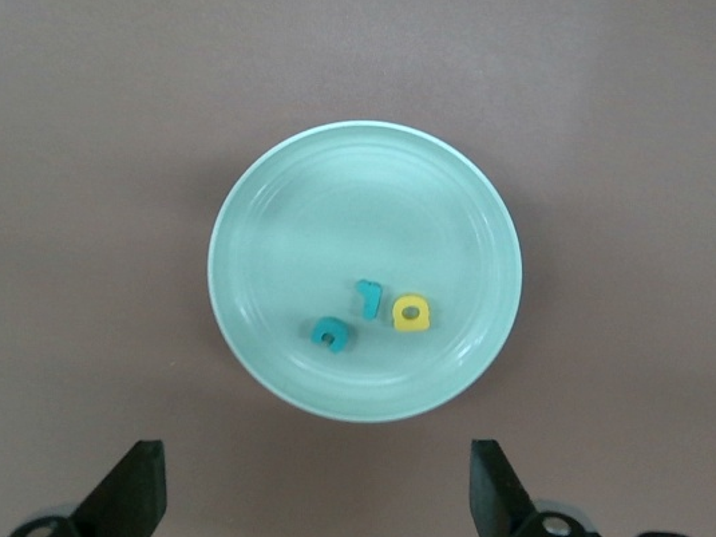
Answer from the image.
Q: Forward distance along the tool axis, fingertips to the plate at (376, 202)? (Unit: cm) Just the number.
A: 17.6
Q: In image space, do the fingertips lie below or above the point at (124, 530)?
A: above
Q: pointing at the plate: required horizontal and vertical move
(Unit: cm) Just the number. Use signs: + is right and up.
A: +2.6, +8.0
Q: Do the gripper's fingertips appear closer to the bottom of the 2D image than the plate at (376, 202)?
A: yes
